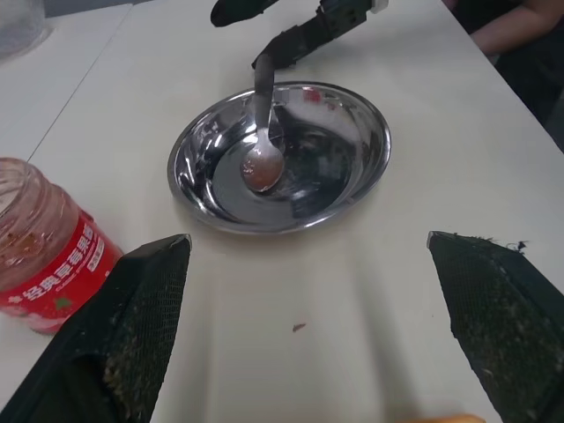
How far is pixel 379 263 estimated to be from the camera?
18.7cm

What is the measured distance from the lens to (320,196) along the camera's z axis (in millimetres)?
214

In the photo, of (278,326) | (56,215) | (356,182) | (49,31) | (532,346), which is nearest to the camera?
(532,346)

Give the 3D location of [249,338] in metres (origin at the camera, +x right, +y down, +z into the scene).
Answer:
(-0.016, 0.062, 0.172)

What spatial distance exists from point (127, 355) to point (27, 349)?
0.176 meters

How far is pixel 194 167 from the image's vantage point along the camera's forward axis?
23.3 cm

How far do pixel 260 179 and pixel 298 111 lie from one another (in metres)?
0.061

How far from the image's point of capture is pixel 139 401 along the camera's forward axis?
0.212ft

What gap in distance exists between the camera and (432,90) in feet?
0.905

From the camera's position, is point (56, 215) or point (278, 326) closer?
point (56, 215)

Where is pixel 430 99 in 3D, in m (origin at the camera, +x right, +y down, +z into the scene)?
(0.115, -0.090, 0.269)

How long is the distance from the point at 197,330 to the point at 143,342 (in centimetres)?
11.9

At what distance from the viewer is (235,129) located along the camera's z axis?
254 millimetres

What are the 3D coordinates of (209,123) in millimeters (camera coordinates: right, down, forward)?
(-52, -64, 248)

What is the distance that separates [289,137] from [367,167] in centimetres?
6.7

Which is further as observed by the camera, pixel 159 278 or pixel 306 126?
pixel 306 126

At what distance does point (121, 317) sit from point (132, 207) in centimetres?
20.2

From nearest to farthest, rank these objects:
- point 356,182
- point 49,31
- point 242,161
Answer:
point 356,182 → point 242,161 → point 49,31

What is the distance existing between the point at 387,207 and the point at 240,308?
0.105m

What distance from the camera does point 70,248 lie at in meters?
0.158

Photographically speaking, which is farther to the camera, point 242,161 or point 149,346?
point 242,161

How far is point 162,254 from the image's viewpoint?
0.082 meters

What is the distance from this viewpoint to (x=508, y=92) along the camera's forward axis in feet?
0.856
